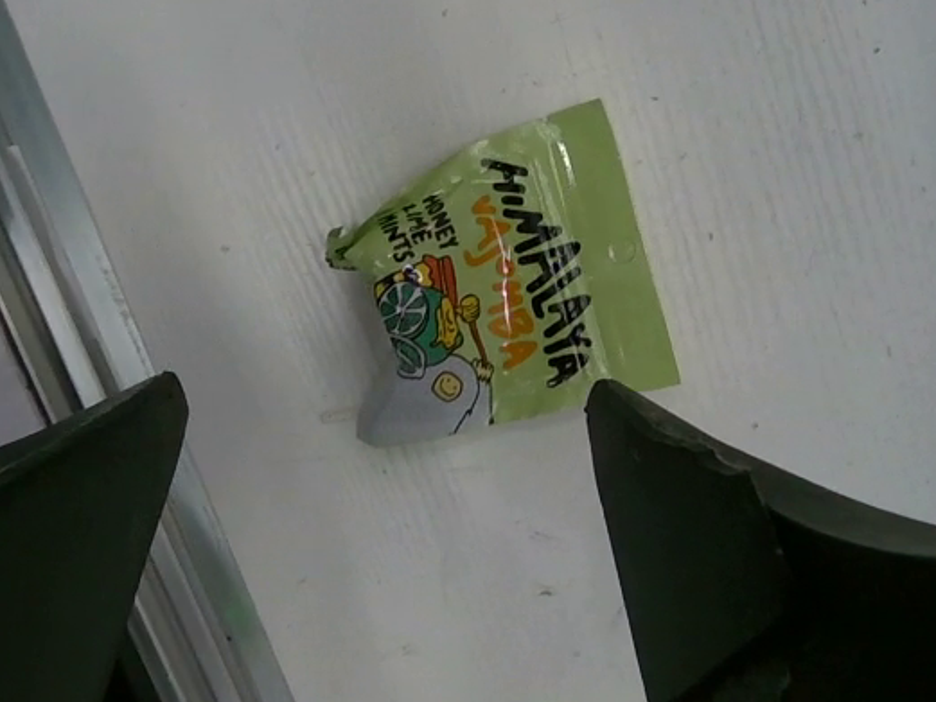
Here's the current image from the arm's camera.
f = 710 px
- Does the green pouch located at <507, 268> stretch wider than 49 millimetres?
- Yes.
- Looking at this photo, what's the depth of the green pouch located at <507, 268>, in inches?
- Along the camera's viewing axis, the green pouch located at <507, 268> is 8.5 inches out.
